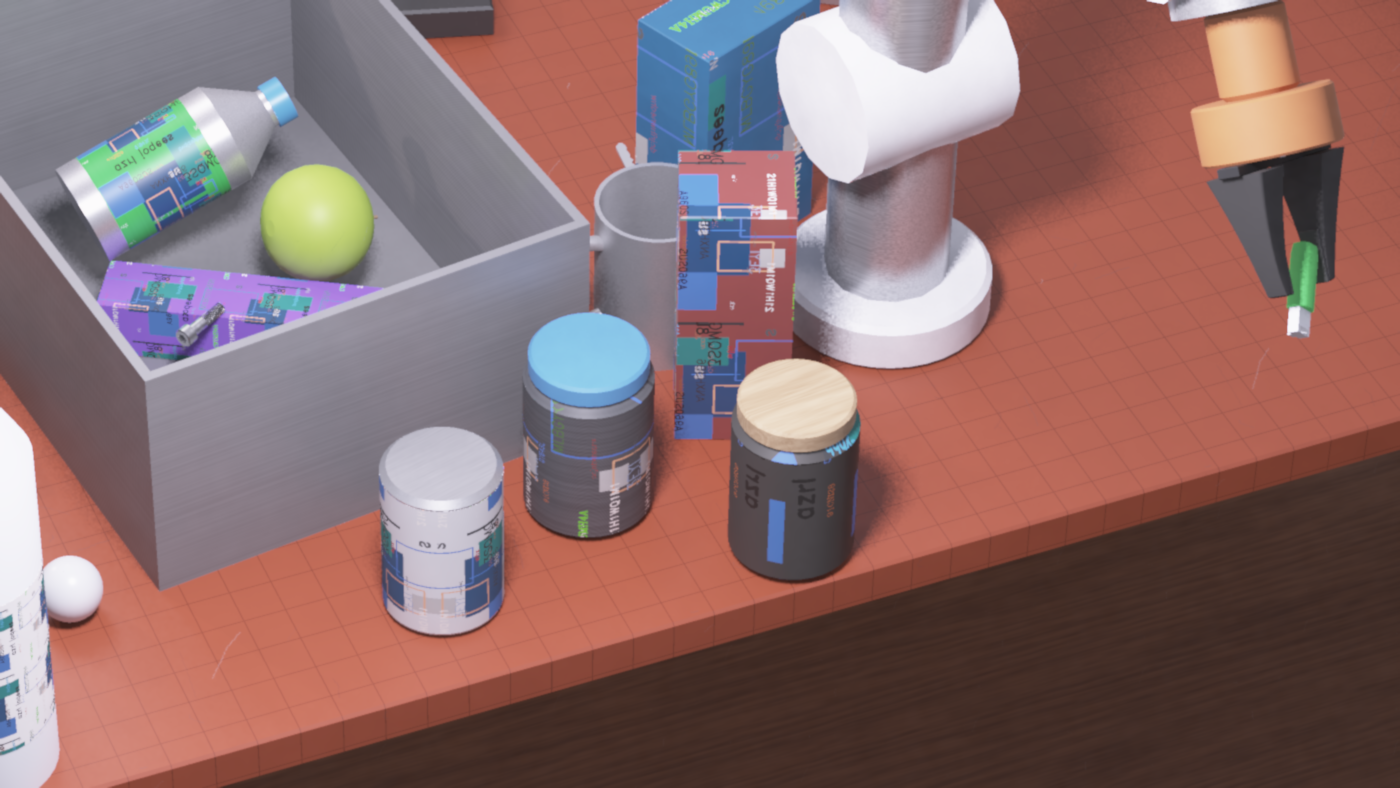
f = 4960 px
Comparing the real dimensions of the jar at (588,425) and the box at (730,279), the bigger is the box.
